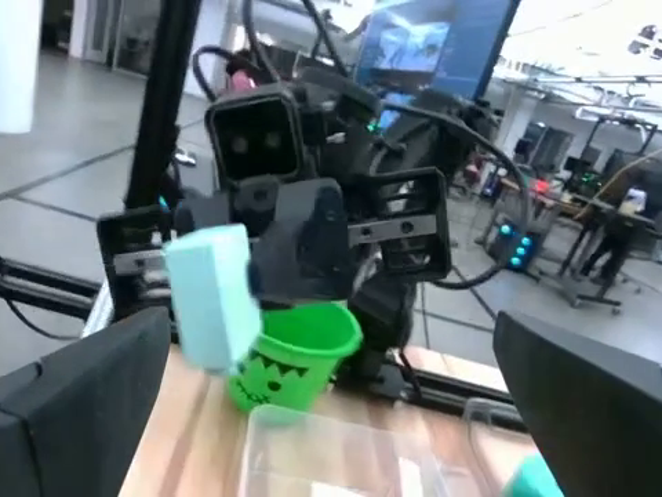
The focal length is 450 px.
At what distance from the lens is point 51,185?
305.6 centimetres

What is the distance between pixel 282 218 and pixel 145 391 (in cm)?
11.9

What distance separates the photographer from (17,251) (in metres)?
2.153

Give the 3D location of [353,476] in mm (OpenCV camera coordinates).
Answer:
(25, 259, 509)

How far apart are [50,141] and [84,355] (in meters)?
4.768

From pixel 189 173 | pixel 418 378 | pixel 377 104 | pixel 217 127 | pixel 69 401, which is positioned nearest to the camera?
pixel 69 401

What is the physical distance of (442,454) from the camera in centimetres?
60.8

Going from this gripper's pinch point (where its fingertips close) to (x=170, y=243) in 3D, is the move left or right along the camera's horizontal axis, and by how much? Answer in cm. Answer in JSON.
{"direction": "left", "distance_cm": 4.7}

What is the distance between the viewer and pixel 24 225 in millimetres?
2421

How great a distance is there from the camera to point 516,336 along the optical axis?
0.333 feet

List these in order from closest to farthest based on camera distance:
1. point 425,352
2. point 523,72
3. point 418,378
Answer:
point 418,378 → point 425,352 → point 523,72

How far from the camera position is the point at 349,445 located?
1.593 ft

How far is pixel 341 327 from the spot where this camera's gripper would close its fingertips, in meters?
0.477

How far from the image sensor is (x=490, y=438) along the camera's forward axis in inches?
26.72

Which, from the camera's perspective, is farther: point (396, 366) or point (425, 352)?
point (425, 352)

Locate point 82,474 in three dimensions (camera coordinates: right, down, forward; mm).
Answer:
(-40, 36, 68)

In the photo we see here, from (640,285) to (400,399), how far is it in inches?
256.34

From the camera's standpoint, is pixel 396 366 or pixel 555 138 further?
pixel 555 138

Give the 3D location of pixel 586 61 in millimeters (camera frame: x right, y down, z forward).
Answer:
(2814, -2066, 5185)

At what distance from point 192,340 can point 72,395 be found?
62mm

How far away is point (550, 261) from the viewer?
5616 mm

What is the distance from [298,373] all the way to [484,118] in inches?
13.63

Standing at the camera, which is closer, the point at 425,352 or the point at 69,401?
the point at 69,401

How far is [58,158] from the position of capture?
3.610 metres

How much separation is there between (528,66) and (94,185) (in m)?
4.872

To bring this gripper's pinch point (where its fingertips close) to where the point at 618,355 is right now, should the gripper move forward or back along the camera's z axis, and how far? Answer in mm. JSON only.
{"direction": "back", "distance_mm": 26}

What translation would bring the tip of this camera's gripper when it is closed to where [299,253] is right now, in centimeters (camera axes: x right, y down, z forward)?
(-1.5, -1.7, 8.8)
